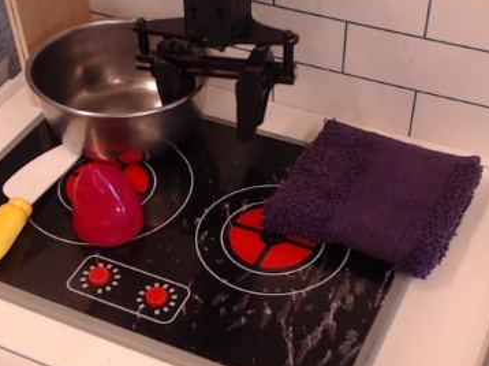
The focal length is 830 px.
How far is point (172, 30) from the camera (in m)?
0.50
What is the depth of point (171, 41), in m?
0.51
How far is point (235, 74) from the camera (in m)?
0.51
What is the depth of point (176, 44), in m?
0.51
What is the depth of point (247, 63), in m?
0.49
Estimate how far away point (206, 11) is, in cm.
48.2
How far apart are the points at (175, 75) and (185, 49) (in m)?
0.02
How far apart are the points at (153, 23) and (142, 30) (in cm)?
0.8
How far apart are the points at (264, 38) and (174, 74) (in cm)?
6.1
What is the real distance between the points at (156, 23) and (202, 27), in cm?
3.7
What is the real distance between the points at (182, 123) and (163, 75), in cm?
3.5
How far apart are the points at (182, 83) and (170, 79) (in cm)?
1.9
